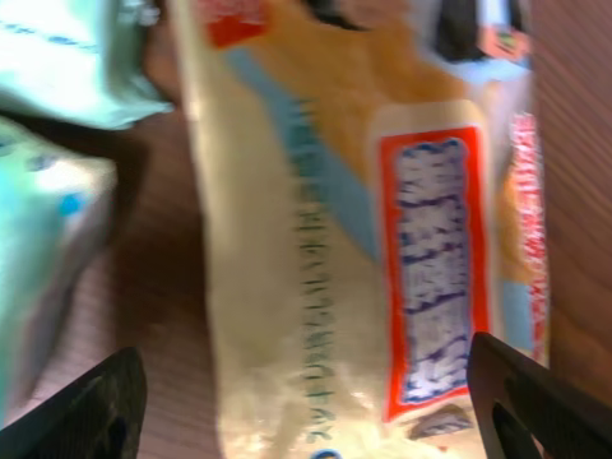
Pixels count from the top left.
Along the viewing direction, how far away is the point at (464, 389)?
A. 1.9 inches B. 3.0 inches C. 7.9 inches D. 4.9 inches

D. 4.9 inches

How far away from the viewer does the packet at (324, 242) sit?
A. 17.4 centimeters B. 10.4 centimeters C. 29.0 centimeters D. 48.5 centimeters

B. 10.4 centimeters

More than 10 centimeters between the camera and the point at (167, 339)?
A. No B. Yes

B. Yes

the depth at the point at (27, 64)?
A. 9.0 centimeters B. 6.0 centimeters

A. 9.0 centimeters

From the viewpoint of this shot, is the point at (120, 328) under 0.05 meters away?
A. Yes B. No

B. No

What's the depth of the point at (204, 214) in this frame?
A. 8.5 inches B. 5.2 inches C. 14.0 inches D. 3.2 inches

B. 5.2 inches

